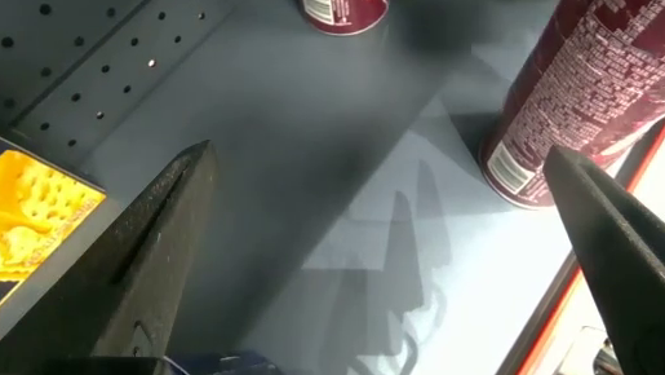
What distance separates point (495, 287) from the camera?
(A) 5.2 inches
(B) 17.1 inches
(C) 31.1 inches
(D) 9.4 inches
(D) 9.4 inches
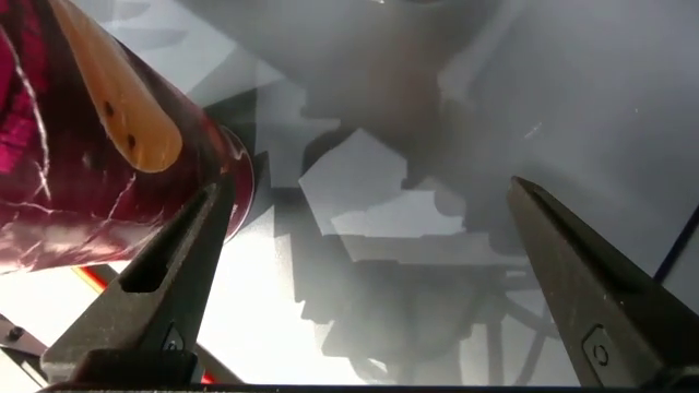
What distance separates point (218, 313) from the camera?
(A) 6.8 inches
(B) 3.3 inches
(A) 6.8 inches
